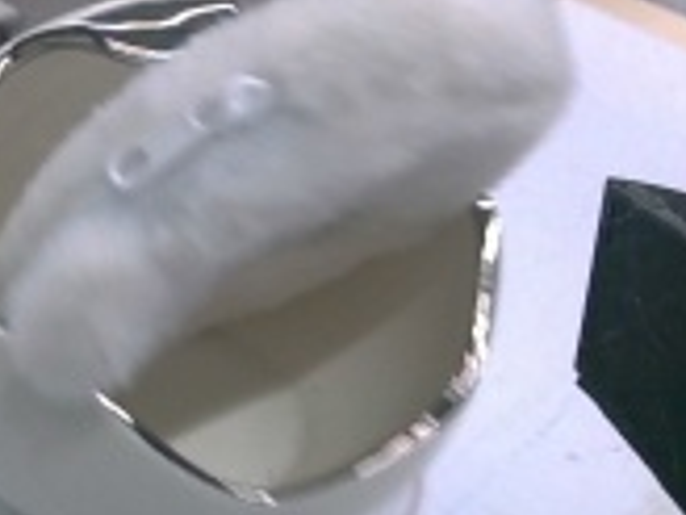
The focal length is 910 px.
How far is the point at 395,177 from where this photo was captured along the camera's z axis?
14.7cm

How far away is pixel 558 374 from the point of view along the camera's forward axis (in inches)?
12.60

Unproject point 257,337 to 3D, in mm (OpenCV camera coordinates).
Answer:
(-26, 23, 268)

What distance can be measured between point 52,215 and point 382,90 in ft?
0.18

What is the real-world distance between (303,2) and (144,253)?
0.05 m

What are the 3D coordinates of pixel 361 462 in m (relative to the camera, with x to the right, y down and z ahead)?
(0.003, 0.039, 0.176)

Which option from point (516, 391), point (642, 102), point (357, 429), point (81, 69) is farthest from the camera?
point (642, 102)

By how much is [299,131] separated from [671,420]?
0.209 ft

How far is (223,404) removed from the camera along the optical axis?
0.25 metres

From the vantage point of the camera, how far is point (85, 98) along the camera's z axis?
20.3 cm

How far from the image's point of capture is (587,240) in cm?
39.0

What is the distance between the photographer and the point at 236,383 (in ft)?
0.85

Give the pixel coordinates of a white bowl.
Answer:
(223, 462)

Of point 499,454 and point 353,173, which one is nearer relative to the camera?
point 353,173

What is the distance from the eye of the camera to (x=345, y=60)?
0.14 m

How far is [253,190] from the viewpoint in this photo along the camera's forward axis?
0.13 m

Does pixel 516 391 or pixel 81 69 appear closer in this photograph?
pixel 81 69

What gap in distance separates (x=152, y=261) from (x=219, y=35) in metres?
0.04
